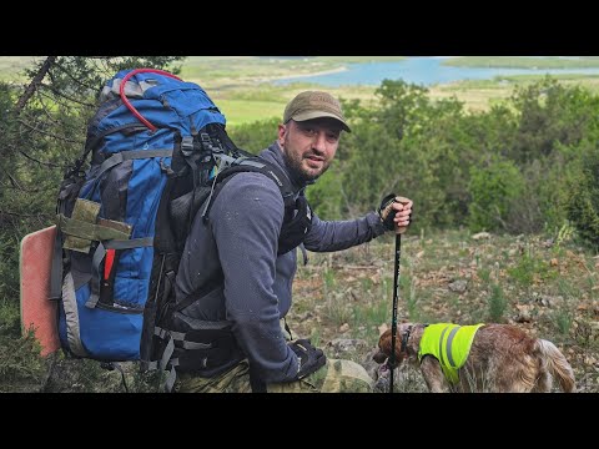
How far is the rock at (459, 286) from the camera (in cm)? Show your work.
Edges: (448, 286), (467, 286)
True size ≈ 17.2 cm
Apparent size = 467 − 448 = 19 px
Focal length ≈ 740 px
Depth = focal length × true size ÷ apparent size = 740 × 17.2 ÷ 19 = 669.9 cm
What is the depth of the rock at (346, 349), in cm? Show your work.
Edges: (327, 347), (369, 348)
True size ≈ 30.7 cm
Apparent size = √((369 − 327)² + (348 − 347)²) = 42 px
Depth = focal length × true size ÷ apparent size = 740 × 30.7 ÷ 42 = 540.9 cm
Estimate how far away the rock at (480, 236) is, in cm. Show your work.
Edges: (471, 237), (490, 234)
True size ≈ 25.5 cm
Apparent size = √((490 − 471)² + (237 − 234)²) = 19 px
Depth = focal length × true size ÷ apparent size = 740 × 25.5 ÷ 19 = 993.2 cm
